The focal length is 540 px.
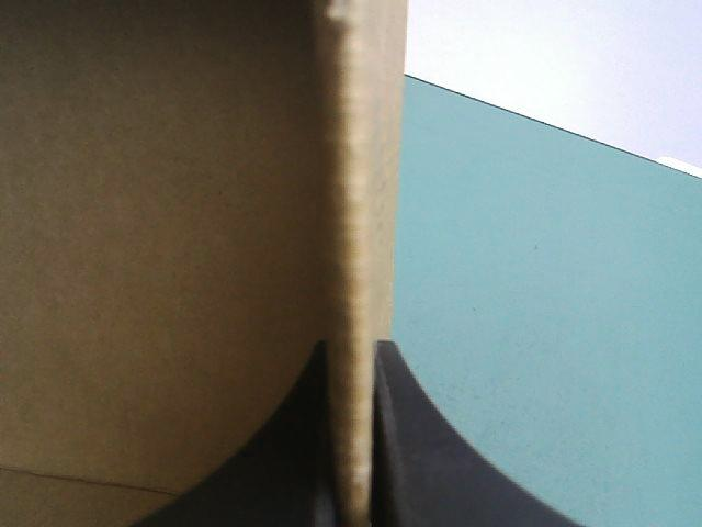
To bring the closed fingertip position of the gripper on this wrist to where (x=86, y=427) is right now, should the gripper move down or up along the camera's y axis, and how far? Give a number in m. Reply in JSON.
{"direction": "down", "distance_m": 0.035}

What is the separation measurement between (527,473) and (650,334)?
17.0cm

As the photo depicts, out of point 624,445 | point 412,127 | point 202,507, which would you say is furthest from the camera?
point 412,127

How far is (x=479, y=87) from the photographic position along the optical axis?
21.28 inches

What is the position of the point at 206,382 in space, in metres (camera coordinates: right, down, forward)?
(-0.049, 0.049, 0.185)

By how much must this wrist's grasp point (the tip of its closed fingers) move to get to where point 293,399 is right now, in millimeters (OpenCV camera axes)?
(-11, -5, -30)

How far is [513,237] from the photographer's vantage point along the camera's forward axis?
1.574 feet

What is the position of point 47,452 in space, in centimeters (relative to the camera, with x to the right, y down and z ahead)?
(-10.9, 7.8, 19.8)

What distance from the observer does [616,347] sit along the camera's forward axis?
45.7 cm

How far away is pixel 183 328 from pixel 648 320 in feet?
1.42

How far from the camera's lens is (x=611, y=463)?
16.42 inches

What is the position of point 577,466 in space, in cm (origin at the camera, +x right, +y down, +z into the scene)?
(17.1, 17.1, 41.1)

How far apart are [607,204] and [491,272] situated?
0.15 m

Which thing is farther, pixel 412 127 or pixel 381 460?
pixel 412 127

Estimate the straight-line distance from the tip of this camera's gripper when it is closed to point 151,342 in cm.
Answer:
9.1

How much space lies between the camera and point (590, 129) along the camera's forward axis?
1.797 ft

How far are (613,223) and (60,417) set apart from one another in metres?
0.47

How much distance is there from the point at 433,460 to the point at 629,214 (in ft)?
1.67

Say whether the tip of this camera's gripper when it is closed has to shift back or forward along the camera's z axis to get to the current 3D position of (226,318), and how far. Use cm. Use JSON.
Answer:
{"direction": "forward", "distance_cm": 5.6}

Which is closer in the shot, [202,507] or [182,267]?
[202,507]

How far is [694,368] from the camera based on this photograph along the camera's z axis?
0.46 meters

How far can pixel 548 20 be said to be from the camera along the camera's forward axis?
1.855 feet

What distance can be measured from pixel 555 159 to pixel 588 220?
6.6 centimetres

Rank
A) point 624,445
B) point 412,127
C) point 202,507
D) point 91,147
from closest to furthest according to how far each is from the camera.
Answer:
point 202,507, point 91,147, point 624,445, point 412,127

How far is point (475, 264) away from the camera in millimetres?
462

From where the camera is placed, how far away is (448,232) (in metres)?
0.47

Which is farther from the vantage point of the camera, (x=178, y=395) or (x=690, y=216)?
(x=690, y=216)
